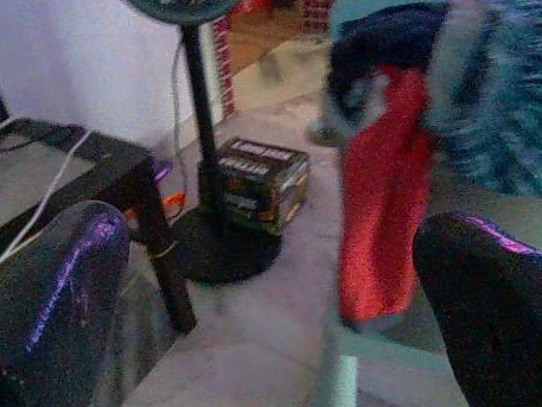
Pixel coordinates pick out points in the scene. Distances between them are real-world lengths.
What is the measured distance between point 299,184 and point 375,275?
2.491 ft

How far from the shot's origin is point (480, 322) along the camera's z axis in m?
0.080

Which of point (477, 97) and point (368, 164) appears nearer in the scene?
point (477, 97)

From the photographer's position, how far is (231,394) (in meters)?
0.875

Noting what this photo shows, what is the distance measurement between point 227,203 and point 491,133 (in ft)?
2.973

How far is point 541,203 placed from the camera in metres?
0.433

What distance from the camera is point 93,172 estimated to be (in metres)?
0.728

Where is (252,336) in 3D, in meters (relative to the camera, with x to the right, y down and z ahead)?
(-0.039, 0.267, 0.968)

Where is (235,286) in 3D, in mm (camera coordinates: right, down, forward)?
(-80, 185, 1071)

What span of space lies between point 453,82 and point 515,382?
33.7 centimetres

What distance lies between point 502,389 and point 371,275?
1.357ft

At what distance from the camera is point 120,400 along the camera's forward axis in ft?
2.876

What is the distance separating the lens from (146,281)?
1.097 meters

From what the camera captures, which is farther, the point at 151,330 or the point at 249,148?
the point at 249,148

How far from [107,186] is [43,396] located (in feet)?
2.216

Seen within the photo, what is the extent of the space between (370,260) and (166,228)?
459mm

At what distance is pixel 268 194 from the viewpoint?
113.4cm

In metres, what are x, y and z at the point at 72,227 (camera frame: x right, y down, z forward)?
(-0.034, 0.004, 0.081)

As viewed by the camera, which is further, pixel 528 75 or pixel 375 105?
pixel 375 105

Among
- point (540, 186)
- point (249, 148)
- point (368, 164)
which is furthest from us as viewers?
point (249, 148)

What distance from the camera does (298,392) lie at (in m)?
0.877

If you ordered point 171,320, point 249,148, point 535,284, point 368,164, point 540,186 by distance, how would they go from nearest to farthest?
point 535,284, point 540,186, point 368,164, point 171,320, point 249,148

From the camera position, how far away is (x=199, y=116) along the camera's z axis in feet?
3.233
